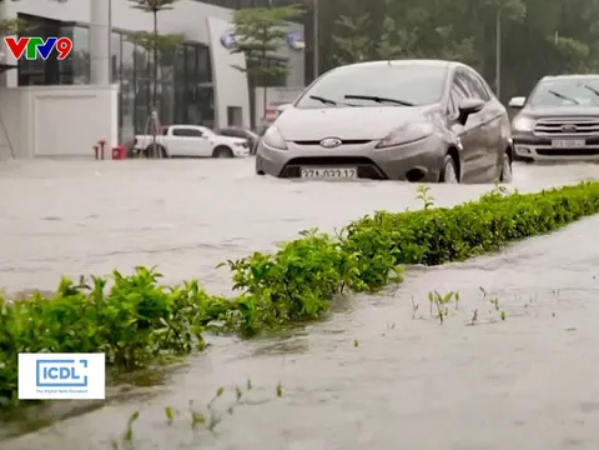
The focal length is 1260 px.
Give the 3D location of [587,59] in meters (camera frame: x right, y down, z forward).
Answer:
(5.24, -3.01, 22.90)

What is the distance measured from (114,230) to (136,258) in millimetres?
1048

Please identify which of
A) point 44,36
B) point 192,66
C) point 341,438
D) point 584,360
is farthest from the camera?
point 192,66

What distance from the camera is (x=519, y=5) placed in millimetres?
18332

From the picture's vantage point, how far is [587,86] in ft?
59.5

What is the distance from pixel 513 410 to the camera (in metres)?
2.61

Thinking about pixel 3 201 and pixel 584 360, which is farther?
pixel 3 201

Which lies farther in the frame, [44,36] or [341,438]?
[44,36]

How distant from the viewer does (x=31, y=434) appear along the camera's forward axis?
2390 millimetres

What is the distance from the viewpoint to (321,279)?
13.0 feet

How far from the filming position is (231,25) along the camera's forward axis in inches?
328

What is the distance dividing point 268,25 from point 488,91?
2.17 meters

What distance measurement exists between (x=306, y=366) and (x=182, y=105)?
5.54 metres

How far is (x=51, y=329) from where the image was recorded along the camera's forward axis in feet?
8.44

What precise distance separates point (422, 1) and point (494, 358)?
14247mm

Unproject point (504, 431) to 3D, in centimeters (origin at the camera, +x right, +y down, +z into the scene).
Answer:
(40, 40, 243)

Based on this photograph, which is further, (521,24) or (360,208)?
(521,24)

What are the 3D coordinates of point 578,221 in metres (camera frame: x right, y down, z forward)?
(1.71, -0.02, 7.72)

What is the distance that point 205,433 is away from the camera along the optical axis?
7.91 ft

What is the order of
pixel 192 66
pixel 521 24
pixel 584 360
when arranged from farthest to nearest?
1. pixel 521 24
2. pixel 192 66
3. pixel 584 360

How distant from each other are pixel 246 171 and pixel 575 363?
9.40m

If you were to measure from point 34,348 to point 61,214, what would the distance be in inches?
172

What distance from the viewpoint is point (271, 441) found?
7.76 ft
